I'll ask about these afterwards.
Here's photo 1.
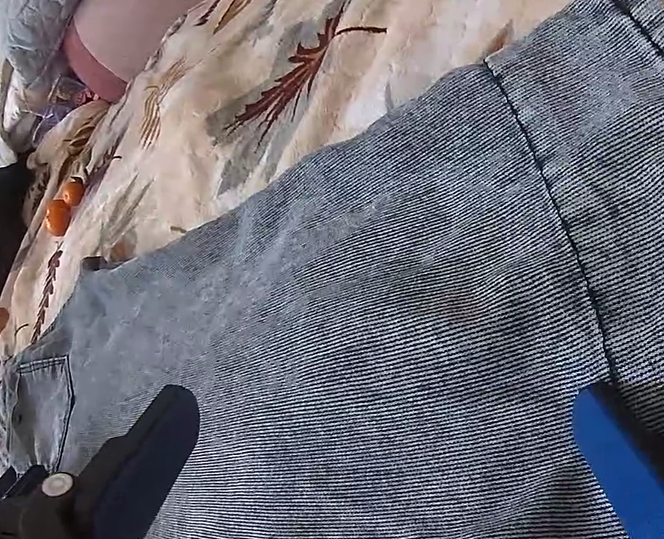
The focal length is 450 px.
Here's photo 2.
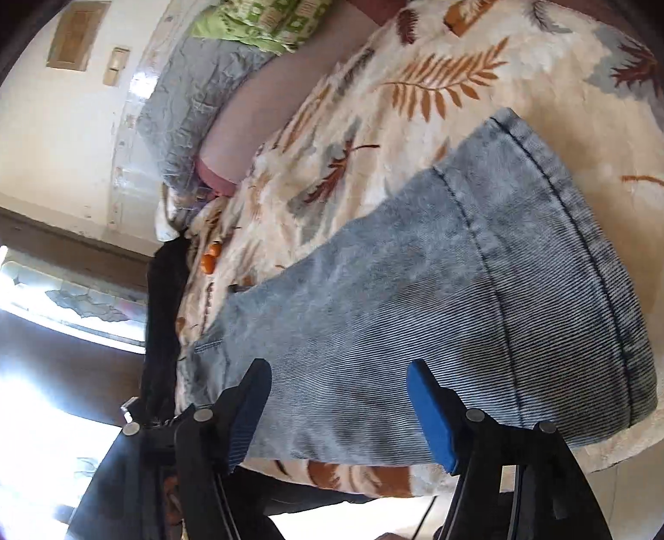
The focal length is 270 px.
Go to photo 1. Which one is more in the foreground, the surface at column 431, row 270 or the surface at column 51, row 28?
The surface at column 431, row 270 is closer.
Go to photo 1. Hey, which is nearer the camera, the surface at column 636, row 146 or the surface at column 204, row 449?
The surface at column 636, row 146 is nearer.
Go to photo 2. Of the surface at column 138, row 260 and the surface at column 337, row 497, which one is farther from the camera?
Probably the surface at column 138, row 260.
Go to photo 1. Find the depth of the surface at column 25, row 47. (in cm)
Roughly 62.4 cm.
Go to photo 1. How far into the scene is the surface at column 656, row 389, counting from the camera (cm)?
Close to 8.1 cm.
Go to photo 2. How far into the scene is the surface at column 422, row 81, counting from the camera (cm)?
Somewhere near 22.0 cm.
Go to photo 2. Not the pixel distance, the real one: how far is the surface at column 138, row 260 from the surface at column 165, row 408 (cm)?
Somewhere around 103.2 cm.
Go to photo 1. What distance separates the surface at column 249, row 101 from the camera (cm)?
It's roughly 30.7 cm from the lens.
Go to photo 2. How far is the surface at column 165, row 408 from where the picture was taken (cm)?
I'd say 62.5 cm.
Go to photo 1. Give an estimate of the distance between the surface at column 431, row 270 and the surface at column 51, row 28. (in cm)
It's about 84.2 cm.
